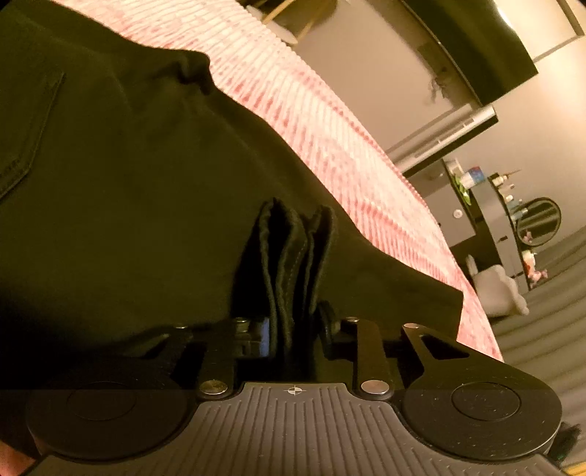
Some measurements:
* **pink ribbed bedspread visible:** yes
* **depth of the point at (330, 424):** 5 centimeters
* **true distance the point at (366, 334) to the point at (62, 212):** 13 centimeters
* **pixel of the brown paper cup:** brown paper cup not visible
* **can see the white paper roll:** no
